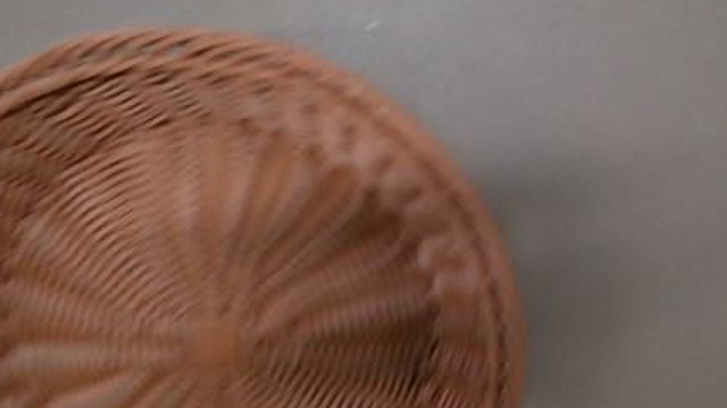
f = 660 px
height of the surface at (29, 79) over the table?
0.055 m

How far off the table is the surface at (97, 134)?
0.018 m

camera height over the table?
0.336 m

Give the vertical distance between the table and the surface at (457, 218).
0.051 m

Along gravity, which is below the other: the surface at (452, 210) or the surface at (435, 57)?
The surface at (435, 57)

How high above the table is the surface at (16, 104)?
0.053 m

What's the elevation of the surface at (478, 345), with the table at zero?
0.040 m

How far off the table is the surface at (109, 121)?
0.024 m

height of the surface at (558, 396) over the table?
0.000 m

